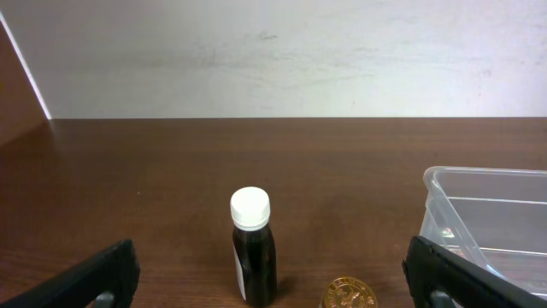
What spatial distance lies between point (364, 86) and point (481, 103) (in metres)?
0.261

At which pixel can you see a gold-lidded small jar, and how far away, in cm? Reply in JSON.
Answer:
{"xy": [347, 293], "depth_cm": 20.5}

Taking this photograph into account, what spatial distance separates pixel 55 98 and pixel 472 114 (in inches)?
36.61

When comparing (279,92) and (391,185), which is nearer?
(391,185)

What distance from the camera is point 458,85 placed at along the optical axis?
57.7 cm

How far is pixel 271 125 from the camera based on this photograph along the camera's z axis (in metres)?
0.591

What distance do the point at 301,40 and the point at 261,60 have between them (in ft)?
0.290

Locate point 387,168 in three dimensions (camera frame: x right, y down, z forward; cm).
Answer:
(18.1, 2.1, 44.4)

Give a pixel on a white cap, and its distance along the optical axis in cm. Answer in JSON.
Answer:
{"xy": [250, 208], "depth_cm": 20.3}

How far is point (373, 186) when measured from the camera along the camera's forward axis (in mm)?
405

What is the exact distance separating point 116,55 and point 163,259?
46.5cm

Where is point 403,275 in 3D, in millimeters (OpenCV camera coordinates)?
(130, 120, 276)

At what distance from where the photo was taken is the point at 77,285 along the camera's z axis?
0.219 ft

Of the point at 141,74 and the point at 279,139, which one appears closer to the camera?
the point at 279,139

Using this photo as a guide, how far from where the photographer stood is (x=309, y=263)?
11.43 inches

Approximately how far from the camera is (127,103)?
619mm

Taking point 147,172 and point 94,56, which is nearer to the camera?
point 147,172

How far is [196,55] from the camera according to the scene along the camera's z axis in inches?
22.18

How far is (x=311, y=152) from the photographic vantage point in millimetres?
491
